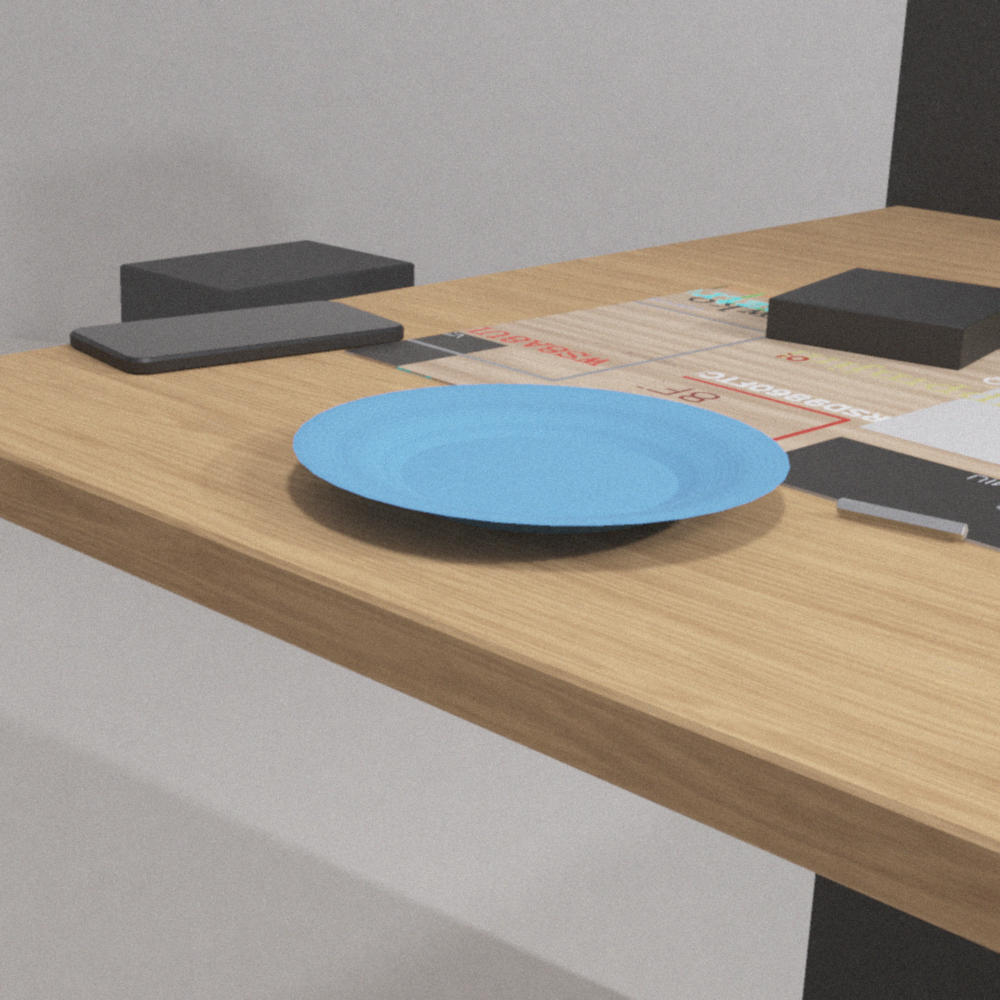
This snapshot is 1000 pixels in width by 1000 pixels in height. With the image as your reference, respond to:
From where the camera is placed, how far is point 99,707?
7.853 feet

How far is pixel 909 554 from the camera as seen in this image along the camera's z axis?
0.614 meters

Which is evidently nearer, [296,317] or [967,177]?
[296,317]

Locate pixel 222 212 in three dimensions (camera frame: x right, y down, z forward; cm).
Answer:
(-64.8, -67.2, 416.7)

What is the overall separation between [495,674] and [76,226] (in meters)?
3.936

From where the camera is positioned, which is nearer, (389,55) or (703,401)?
(703,401)

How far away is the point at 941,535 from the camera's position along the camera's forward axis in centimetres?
63.0

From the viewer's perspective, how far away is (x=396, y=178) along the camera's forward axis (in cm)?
404.7

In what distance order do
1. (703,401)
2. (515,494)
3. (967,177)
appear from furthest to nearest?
(967,177) → (703,401) → (515,494)

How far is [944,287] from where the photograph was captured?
0.960m

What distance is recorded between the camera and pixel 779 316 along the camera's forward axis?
91.5 cm

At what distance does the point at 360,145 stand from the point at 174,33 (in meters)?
0.499

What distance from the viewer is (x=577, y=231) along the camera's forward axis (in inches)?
156.96

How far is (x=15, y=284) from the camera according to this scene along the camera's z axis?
4344 mm

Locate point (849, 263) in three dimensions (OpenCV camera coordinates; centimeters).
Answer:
(22.5, -15.3, 115.1)

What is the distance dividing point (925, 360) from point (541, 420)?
0.817 ft

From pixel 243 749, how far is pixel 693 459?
1693mm
